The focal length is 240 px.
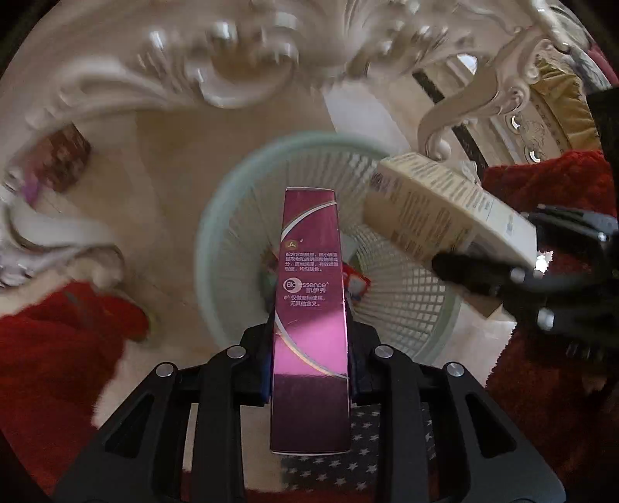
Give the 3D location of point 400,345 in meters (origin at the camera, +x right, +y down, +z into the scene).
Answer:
(0.096, 0.099, 0.224)

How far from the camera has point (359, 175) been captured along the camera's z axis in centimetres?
25.5

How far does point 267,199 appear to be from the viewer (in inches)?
9.94

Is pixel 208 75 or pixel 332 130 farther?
pixel 332 130

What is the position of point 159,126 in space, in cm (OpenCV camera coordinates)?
(-35.2, -29.4, 42.1)

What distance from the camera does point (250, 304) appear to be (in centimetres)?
26.6

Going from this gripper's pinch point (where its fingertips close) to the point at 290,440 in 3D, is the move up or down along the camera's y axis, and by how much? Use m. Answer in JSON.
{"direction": "down", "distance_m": 0.023}

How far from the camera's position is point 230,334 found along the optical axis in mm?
171

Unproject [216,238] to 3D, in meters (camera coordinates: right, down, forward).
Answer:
(-0.075, -0.010, 0.182)

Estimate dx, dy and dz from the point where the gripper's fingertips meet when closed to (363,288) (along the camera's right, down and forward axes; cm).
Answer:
(8.5, 2.4, 23.3)

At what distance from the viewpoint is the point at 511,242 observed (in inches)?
2.99

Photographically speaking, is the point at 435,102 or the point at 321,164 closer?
the point at 321,164

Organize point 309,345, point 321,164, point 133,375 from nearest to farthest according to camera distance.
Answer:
point 309,345
point 321,164
point 133,375

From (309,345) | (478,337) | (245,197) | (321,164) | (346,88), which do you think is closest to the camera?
(309,345)

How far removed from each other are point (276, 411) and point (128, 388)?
0.493 meters

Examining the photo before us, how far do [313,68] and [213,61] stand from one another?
73 mm

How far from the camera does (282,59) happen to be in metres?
0.118

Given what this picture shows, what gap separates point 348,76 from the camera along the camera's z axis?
0.159 m

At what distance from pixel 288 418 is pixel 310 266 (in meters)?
0.056

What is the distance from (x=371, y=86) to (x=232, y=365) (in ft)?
2.364

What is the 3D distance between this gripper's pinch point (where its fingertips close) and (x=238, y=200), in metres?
0.121

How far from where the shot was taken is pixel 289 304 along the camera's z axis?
0.083m

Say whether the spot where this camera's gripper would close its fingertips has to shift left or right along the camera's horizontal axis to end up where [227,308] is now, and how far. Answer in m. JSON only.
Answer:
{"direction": "left", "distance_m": 0.068}

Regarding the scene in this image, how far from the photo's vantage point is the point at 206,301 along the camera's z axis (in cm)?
16.7

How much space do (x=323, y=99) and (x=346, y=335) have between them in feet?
1.912

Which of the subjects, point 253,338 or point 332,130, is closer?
point 253,338

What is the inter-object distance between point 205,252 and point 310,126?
16.54 inches
